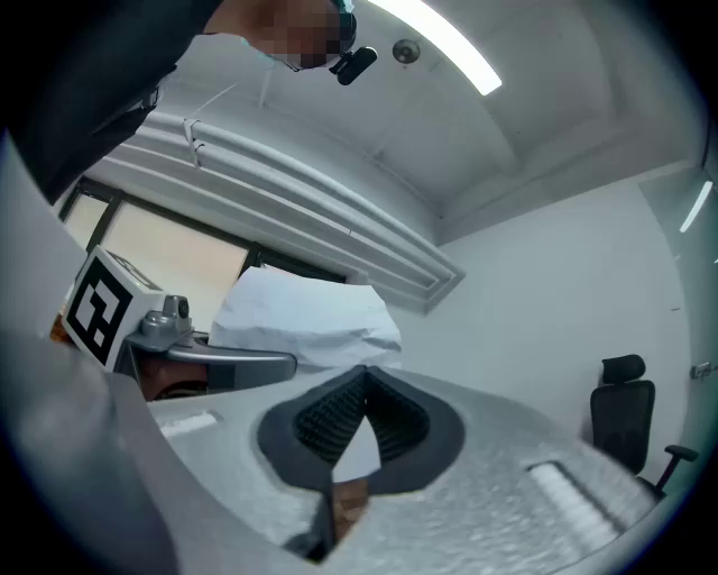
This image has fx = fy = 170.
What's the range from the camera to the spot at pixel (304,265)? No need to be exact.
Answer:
about 1.6m
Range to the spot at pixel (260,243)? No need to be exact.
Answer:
about 1.4m
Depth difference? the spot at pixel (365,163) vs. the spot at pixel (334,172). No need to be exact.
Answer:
about 0.3m
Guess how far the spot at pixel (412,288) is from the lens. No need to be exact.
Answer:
about 2.1m
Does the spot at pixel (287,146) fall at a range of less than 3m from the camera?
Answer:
yep
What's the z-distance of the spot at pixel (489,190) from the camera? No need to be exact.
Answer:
about 1.7m
